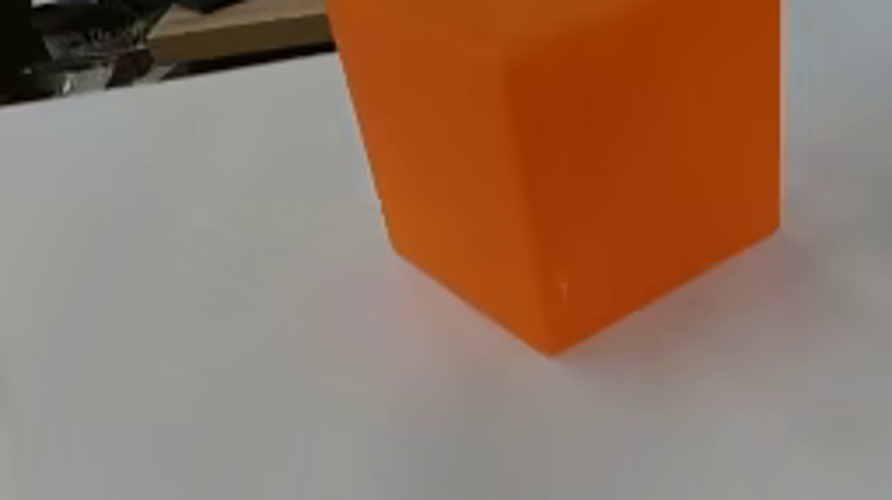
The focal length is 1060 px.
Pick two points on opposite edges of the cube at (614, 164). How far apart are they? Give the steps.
Actual span ≈ 6.6 cm
Endpoints: (372, 164), (778, 164)
Apparent span = 778 − 372 = 406 px
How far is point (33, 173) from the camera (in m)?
0.228
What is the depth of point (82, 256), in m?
0.203
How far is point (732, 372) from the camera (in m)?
0.152
